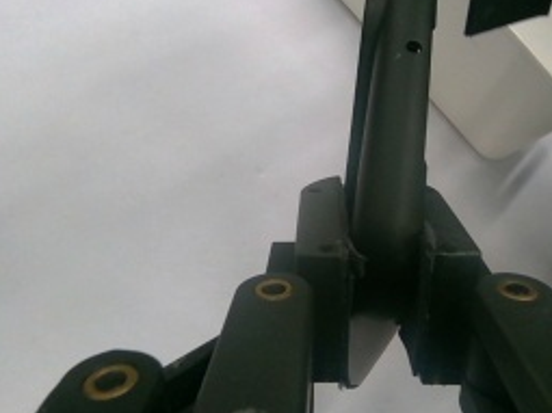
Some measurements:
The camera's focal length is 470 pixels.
Operator: hey which is further back, the spot at (323, 193) or the spot at (195, 368)
Robot: The spot at (323, 193).
Operator: Is it the case that the spot at (479, 212) is closer to the camera than the spot at (444, 370)?
Robot: Nope.
Operator: closer one? the spot at (146, 264) / the spot at (490, 126)
Robot: The spot at (146, 264).
Operator: Depth reading at the spot at (126, 122)?
Robot: 11.3 inches.
